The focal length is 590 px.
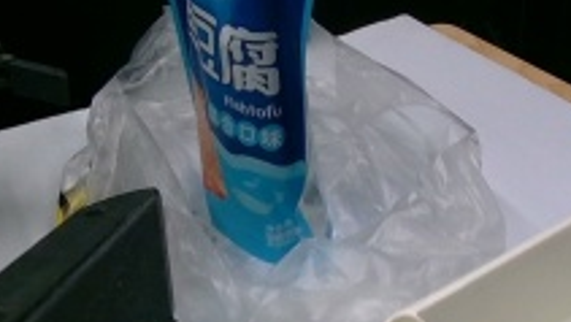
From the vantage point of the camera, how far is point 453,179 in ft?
1.072

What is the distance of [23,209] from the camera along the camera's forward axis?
18.19 inches

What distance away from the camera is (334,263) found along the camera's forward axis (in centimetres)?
30.4

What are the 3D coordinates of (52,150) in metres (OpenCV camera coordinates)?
(-0.189, -0.009, 0.524)

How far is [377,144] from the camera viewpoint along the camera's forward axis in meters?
0.414

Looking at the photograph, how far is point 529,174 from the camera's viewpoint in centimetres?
43.4

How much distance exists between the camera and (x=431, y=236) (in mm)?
311

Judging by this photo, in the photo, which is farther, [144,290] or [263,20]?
[263,20]

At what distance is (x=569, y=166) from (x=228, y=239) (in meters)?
0.267

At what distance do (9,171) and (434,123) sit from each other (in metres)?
0.339

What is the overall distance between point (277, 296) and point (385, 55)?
39.4 cm

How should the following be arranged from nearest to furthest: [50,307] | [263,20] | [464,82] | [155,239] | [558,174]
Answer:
[50,307]
[155,239]
[263,20]
[558,174]
[464,82]

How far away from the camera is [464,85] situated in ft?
1.811

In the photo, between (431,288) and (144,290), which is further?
(431,288)

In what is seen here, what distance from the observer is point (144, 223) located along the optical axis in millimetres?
86

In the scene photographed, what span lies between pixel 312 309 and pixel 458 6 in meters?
1.390

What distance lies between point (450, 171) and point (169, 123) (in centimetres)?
25.6

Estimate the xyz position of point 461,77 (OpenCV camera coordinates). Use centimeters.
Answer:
(17.5, -8.3, 56.5)

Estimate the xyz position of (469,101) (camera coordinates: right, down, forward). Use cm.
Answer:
(17.0, -5.5, 52.7)

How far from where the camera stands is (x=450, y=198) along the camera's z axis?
31.9 cm

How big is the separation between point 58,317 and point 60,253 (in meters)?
0.011

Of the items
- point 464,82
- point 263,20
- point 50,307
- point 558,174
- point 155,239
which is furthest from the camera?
point 464,82

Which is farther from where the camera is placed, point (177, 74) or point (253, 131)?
point (177, 74)
